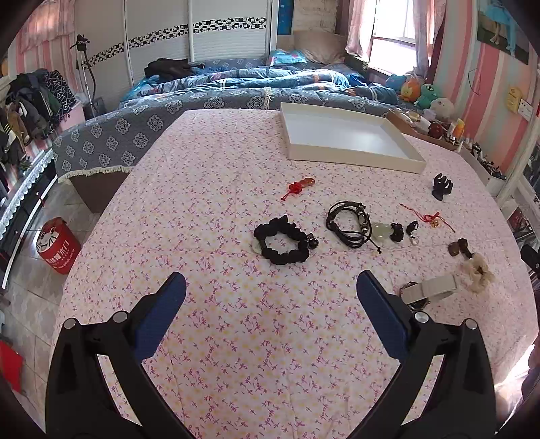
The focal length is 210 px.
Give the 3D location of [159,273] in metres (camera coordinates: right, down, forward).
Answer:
(-0.128, 0.068, 0.213)

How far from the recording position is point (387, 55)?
56.08 inches

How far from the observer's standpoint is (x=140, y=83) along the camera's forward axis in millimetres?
1561

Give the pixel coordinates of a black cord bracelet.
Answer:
[347, 223]

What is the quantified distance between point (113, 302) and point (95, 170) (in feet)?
3.457

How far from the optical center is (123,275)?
0.205m

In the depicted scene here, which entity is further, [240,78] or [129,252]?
[240,78]

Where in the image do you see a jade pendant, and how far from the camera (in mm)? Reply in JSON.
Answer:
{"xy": [381, 229], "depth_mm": 264}

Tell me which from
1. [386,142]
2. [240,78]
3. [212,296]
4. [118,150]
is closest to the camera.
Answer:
[212,296]

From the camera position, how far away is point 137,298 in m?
0.189

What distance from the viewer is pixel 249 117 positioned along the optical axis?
50.1cm

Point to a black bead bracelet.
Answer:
(281, 242)

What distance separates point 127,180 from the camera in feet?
1.057

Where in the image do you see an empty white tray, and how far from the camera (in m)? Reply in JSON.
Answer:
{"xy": [354, 157], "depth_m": 0.364}

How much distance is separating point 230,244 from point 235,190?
9.6cm

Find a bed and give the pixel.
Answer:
(236, 87)

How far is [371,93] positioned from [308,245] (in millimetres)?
1116

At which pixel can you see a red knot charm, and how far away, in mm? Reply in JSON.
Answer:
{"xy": [300, 186], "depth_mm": 309}

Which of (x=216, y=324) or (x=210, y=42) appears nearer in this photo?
(x=216, y=324)

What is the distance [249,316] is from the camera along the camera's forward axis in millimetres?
192

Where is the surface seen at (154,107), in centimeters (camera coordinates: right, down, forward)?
(-48.9, -45.5, 70.0)

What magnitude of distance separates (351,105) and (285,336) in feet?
2.978

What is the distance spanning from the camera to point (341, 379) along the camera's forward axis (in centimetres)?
14.7
